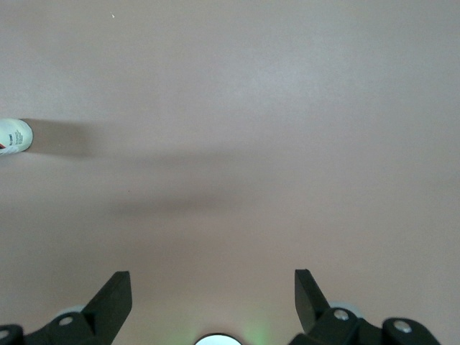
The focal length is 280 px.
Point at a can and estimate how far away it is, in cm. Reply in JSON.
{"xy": [14, 135], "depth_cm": 53.9}
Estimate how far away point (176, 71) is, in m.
0.574
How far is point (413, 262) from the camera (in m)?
0.651
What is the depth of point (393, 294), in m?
0.670
